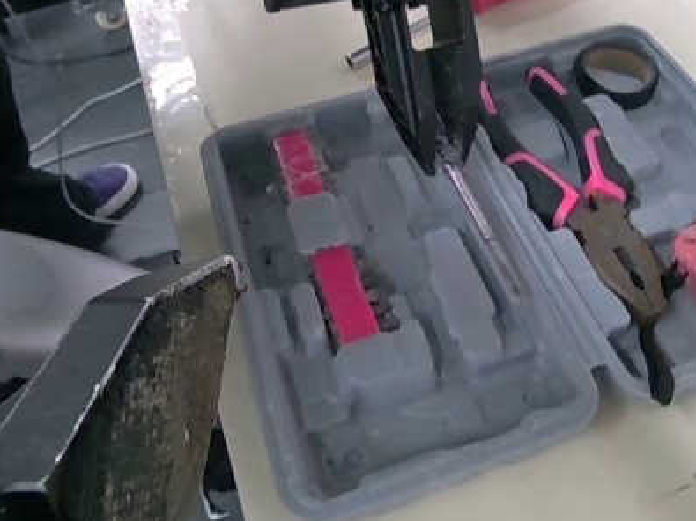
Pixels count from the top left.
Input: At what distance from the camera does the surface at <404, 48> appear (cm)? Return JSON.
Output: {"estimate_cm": 27}
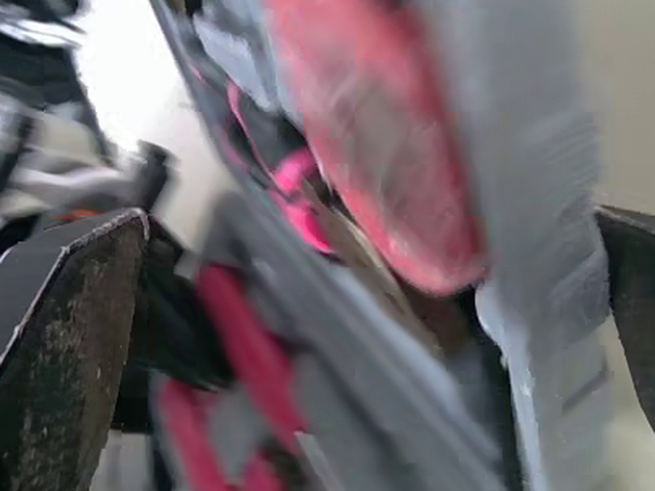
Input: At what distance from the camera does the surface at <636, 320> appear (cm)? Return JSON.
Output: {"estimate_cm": 9}
